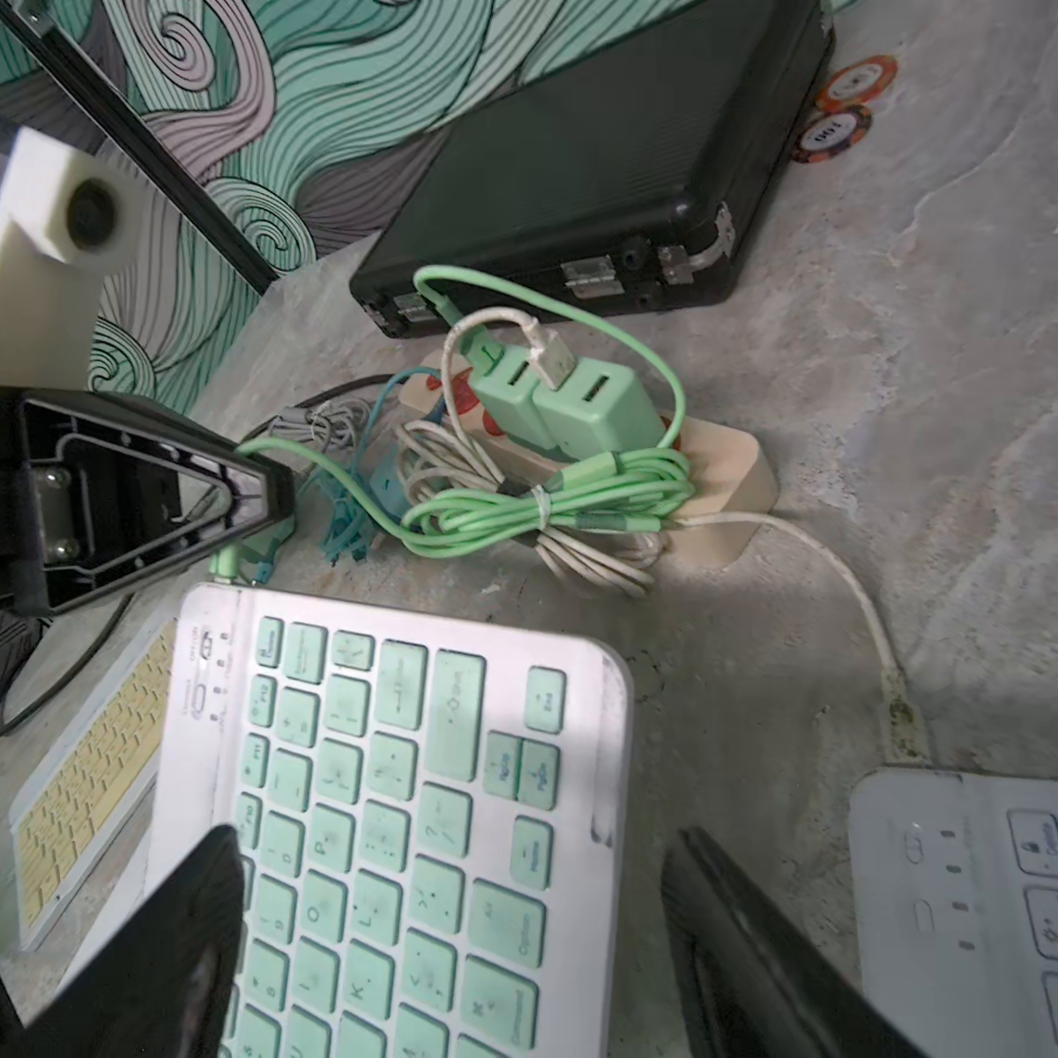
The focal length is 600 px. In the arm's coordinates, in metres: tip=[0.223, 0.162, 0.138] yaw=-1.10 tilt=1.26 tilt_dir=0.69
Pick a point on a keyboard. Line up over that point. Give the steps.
Keyboard: pixel (408, 751)
Spot straight below the gripper: (577, 920)
Offset right in the picture: about -0.035 m
Offset up in the picture: about 0.036 m
Picture right, in the arm's axes = (cos(yaw), sin(yaw)) = (cos(-1.10), sin(-1.10)) = (0.454, -0.891)
Picture up, in the arm's axes = (-sin(yaw), cos(yaw)) = (0.891, 0.454)
Move = offset right * picture right + offset up * picture up = -0.035 * (0.454, -0.891) + 0.036 * (0.891, 0.454) = (0.016, 0.048) m
Target = tip + move = (0.223, 0.162) + (0.016, 0.048) = (0.239, 0.210) m
Distance to move = sqrt(0.016^2 + 0.048^2) = 0.051 m
Lined up before the move (within 0.02 m)? 0.051 >= 0.02, so no
